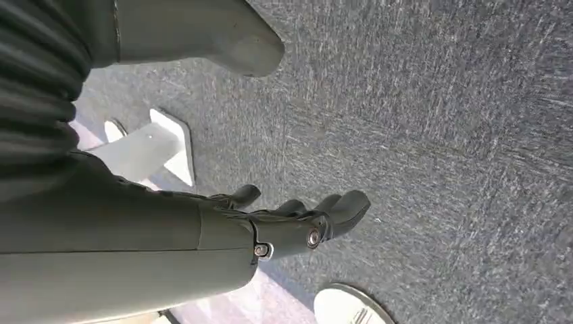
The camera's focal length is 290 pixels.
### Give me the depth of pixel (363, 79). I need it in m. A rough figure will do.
It's 0.66 m away.

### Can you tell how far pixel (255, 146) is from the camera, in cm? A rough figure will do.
102 cm or so.

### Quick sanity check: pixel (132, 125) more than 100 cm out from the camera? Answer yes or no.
yes

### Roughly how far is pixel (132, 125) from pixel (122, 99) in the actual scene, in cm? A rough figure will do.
Estimated: 16 cm.

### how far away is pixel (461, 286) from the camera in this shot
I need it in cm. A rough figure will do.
The depth is 68 cm.

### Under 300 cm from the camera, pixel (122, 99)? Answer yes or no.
yes

